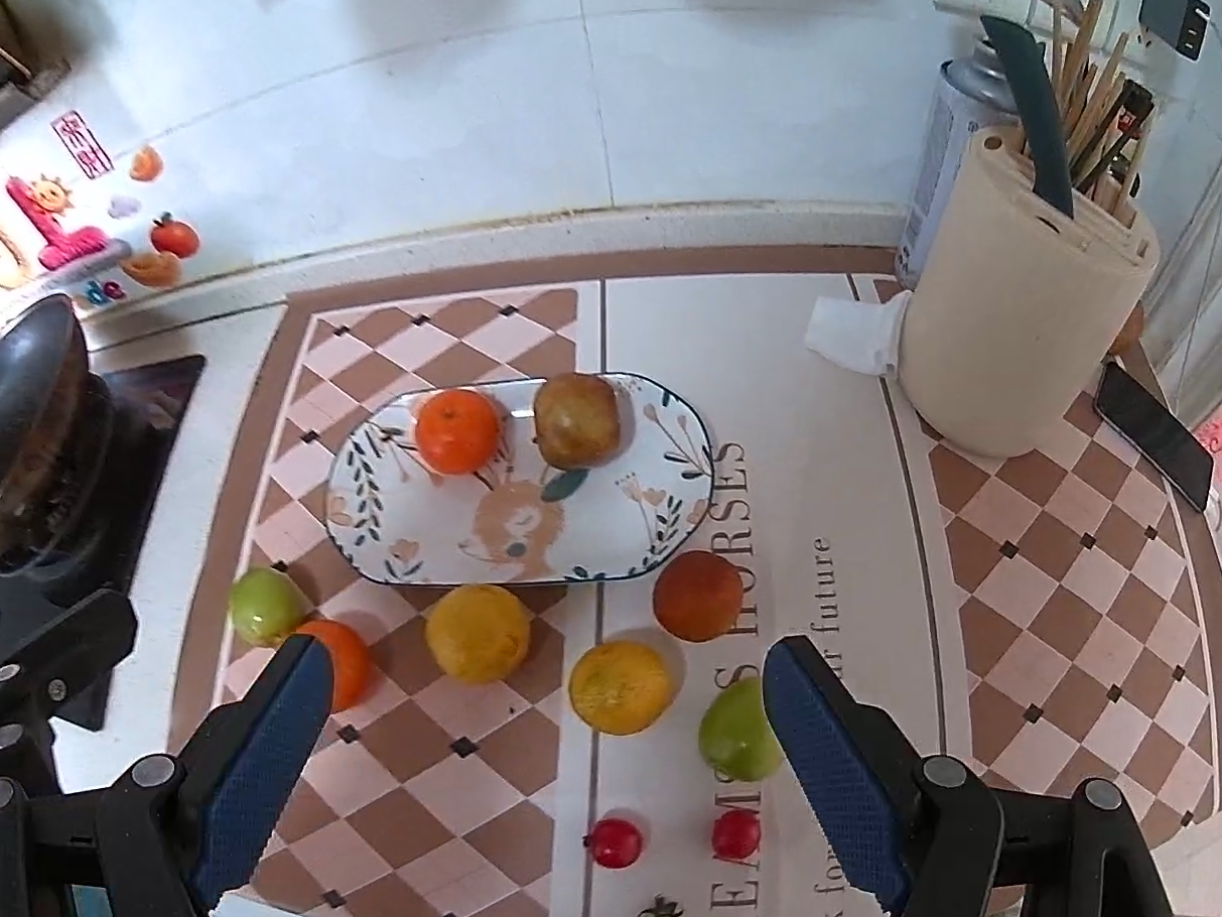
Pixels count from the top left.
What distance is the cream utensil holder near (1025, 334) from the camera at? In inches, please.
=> Roughly 11.5 in from the viewpoint.
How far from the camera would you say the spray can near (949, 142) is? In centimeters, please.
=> Its depth is about 33.5 cm.
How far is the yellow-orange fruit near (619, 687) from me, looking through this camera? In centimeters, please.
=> Depth: 32.9 cm.
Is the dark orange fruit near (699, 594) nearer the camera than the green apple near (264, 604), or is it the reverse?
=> That's the dark orange fruit.
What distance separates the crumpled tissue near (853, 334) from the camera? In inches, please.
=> Approximately 17.8 in.
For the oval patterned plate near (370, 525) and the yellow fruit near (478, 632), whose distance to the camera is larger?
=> The oval patterned plate, it's more distant.
